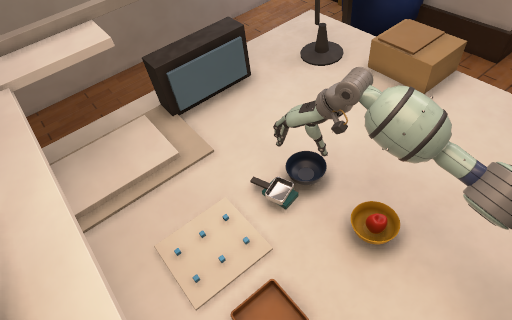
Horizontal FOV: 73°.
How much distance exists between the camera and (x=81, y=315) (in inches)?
19.46

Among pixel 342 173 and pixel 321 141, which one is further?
pixel 342 173

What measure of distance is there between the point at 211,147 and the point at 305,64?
56.7 centimetres

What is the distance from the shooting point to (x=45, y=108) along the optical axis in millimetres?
2669

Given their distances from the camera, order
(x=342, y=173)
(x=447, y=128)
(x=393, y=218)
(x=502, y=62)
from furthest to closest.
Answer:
(x=502, y=62) → (x=342, y=173) → (x=393, y=218) → (x=447, y=128)

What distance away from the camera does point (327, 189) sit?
1.006 m

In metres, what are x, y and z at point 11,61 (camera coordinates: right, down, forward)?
(-0.691, -0.278, 0.979)

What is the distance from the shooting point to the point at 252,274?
0.864 metres

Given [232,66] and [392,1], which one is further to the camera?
[392,1]

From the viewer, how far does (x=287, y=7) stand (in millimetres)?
3308

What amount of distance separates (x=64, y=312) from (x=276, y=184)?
63.1 centimetres

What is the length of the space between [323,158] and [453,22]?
2.153m

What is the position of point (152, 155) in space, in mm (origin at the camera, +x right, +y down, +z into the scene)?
(-338, -15, 1130)

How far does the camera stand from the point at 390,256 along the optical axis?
2.803 ft

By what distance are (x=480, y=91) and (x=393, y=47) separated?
33.5 cm

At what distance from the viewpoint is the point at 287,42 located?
1554 mm

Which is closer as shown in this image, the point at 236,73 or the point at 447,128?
the point at 447,128

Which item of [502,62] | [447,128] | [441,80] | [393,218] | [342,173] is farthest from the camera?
[502,62]

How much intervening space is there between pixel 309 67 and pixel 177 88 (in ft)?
1.794

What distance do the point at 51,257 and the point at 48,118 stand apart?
7.877 feet

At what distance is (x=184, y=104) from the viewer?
49.77 inches

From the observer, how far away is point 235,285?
850 millimetres

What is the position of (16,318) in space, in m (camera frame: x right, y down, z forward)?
(-0.347, 0.230, 0.502)
